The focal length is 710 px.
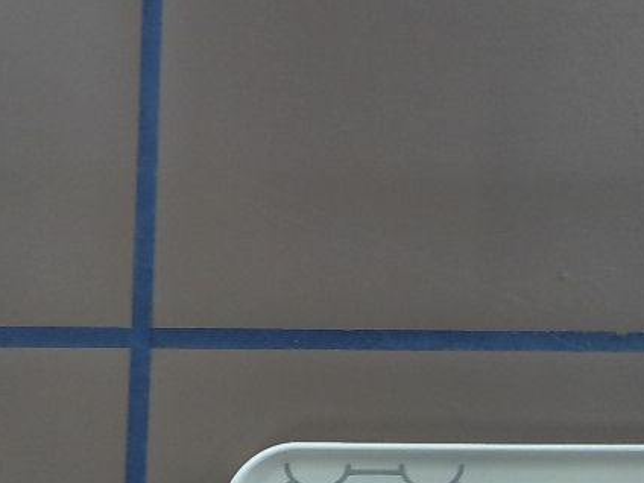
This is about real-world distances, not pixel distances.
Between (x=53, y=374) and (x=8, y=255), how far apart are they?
6.1cm

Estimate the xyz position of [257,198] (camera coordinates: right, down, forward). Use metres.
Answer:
(-0.032, -0.021, 0.347)

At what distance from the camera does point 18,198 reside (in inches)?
13.18

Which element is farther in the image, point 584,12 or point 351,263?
point 584,12

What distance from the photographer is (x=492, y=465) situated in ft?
1.109

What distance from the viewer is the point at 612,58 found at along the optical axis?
375 mm

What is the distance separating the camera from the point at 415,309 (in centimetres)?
34.7

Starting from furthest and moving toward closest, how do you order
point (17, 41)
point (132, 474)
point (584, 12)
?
point (584, 12) → point (17, 41) → point (132, 474)

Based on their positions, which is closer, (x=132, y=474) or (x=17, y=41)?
(x=132, y=474)

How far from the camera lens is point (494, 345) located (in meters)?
0.348

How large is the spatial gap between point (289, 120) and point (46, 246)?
5.22 inches

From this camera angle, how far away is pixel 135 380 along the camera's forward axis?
0.328 metres

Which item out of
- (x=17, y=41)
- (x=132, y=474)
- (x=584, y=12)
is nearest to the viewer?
(x=132, y=474)

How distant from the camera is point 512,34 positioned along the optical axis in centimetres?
37.2

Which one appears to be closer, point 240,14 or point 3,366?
point 3,366

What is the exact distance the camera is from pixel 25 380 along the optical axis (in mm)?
323

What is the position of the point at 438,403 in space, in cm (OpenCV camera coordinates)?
(5.6, 7.9, 34.1)

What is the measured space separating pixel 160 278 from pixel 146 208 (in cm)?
3.5

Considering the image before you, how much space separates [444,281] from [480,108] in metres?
0.089

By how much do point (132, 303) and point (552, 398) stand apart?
209 millimetres

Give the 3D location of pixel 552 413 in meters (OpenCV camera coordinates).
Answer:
(0.113, 0.085, 0.346)

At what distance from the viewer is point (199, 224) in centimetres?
34.2

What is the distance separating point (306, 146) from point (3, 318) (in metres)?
0.167
